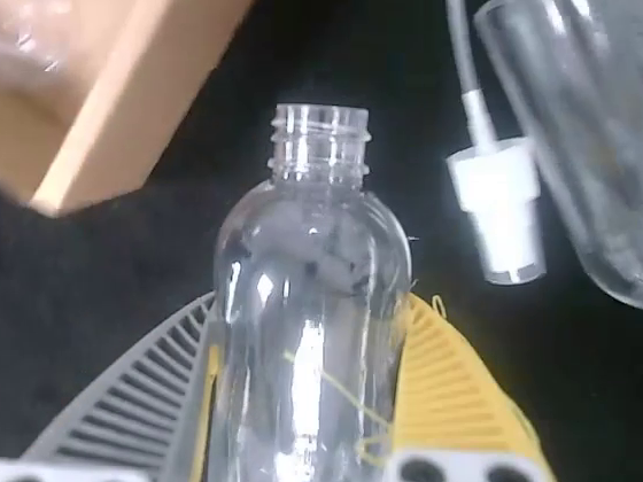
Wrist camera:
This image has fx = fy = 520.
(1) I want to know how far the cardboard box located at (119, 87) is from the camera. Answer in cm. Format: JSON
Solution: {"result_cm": 12.4}
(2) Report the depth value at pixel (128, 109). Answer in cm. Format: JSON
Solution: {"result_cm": 13.6}
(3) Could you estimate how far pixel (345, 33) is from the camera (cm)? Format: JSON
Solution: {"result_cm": 17.5}
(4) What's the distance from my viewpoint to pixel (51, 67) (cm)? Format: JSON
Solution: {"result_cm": 19.3}
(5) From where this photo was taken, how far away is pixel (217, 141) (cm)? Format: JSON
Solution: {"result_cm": 19.0}
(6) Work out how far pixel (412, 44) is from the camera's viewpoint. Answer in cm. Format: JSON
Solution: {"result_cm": 17.2}
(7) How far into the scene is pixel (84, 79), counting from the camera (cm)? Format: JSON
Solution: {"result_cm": 19.2}
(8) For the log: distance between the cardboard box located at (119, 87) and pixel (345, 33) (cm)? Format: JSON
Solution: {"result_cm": 8.2}
